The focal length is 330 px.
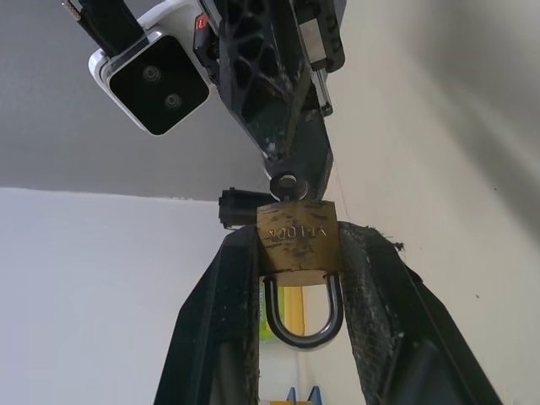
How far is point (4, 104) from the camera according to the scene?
62.5 centimetres

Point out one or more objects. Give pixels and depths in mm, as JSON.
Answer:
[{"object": "brass padlock", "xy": [296, 240], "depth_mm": 90}, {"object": "key", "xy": [288, 185], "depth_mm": 105}]

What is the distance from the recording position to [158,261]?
80.9 centimetres

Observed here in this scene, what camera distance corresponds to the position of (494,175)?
192 mm

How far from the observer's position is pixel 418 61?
283mm

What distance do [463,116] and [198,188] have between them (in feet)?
2.360

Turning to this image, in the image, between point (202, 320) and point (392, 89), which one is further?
point (392, 89)

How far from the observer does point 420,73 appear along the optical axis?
279 mm

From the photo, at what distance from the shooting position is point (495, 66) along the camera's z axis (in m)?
0.196

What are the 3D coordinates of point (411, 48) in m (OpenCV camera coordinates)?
(0.127, -0.141, 0.297)

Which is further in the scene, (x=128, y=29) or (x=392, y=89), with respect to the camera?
(x=392, y=89)

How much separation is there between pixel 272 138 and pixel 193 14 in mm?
98

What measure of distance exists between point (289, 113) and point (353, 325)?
2.27 inches

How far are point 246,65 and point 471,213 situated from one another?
0.184 meters

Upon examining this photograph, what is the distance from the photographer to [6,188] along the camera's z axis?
32.17 inches

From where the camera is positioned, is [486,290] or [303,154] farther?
[486,290]

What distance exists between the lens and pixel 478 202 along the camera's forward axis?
202 millimetres

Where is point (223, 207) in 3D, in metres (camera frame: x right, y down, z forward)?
(-0.085, 0.005, 0.605)
